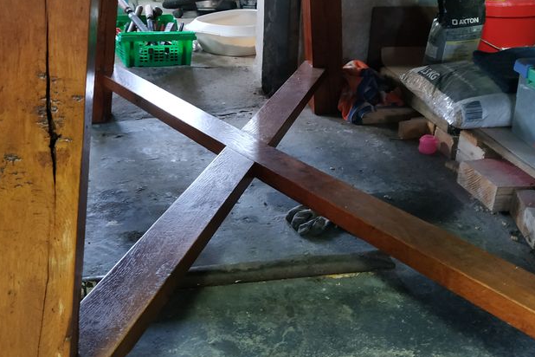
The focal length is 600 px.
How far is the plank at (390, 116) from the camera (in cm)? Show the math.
Endpoints: (362, 116), (411, 116)
True span ≈ 17.3 cm
Apparent span = 411 − 362 = 49 px
Distance from the camera = focal length × true span ÷ apparent span = 600 × 17.3 ÷ 49 = 211.8 cm
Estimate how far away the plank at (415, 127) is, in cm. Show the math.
Endpoints: (397, 129), (429, 129)
True span ≈ 10.7 cm
Apparent span = 429 − 397 = 32 px
Distance from the camera = focal length × true span ÷ apparent span = 600 × 10.7 ÷ 32 = 200.6 cm
